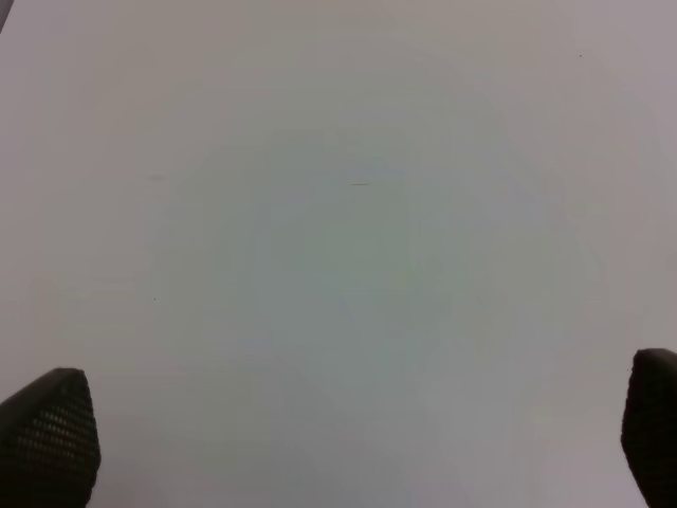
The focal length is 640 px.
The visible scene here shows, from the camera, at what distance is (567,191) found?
1.502ft

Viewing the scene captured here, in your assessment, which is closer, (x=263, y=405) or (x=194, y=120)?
(x=263, y=405)

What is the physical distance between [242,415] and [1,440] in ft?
0.910

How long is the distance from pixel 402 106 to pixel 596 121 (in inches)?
5.81

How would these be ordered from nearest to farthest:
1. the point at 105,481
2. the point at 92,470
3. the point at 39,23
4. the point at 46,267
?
the point at 92,470, the point at 105,481, the point at 46,267, the point at 39,23

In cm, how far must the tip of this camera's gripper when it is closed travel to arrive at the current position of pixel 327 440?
24.8

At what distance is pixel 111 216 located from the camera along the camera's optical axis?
0.433 metres

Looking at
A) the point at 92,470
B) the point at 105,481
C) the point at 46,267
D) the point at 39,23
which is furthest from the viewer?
the point at 39,23

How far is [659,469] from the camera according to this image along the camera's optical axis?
0.357 ft

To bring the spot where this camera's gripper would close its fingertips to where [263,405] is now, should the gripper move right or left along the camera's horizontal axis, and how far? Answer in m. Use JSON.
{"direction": "left", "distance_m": 0.048}

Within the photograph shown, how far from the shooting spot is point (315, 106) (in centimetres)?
49.4

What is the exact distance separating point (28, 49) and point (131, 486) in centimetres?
36.2

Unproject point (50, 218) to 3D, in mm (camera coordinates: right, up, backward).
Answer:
(-192, 24, -430)

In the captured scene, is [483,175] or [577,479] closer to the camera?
[577,479]

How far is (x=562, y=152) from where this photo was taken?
477mm

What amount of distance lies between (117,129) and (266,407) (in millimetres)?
241

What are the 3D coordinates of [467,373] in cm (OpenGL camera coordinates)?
(7.4, -6.9, -38.0)

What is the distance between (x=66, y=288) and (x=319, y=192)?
0.175m

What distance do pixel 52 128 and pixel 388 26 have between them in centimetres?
27.9

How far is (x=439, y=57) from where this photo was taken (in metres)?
0.529

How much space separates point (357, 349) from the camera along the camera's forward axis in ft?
1.266

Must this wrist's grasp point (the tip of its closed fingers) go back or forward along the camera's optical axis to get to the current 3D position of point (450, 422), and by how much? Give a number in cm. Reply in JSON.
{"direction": "forward", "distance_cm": 24.4}

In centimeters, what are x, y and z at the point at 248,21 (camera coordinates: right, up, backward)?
(-7.8, 19.6, -54.4)

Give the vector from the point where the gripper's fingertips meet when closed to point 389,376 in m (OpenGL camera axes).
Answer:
(0.024, -0.043, -0.258)

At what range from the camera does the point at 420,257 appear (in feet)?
1.389

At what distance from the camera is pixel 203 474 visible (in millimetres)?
345

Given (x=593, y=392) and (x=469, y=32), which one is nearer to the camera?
(x=593, y=392)
